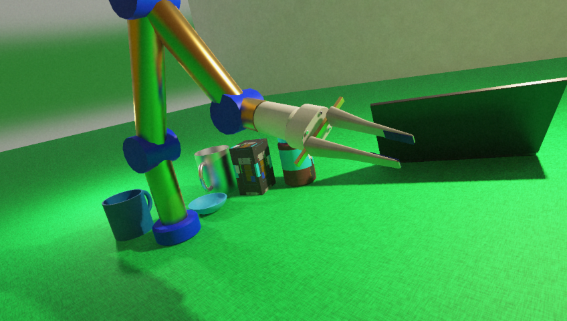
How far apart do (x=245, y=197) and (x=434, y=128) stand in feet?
1.494

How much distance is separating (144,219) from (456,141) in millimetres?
697

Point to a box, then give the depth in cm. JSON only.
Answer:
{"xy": [253, 166], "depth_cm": 70.4}

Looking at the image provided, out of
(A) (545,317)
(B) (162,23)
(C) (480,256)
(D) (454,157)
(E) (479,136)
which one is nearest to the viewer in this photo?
(A) (545,317)

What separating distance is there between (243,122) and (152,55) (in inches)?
6.65

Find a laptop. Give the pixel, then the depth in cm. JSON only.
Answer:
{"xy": [471, 122], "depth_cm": 61.2}

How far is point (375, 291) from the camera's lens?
35.9cm

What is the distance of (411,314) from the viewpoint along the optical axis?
319 mm

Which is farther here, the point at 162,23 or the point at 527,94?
the point at 527,94

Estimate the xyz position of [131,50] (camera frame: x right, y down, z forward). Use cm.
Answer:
(-23.0, -16.7, 45.4)

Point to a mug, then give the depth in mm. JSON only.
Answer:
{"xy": [129, 214], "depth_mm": 611}

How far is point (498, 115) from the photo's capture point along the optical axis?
1.918 ft

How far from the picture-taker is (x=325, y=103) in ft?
7.210

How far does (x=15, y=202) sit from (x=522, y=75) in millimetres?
2565

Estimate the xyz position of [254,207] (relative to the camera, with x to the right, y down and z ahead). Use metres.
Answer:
(-0.064, 0.104, 0.661)

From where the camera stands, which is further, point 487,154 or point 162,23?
point 487,154

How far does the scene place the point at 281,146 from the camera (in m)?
0.709

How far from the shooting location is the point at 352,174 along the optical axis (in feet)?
2.426

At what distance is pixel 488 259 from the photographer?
376 millimetres

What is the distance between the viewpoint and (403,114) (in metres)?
0.629
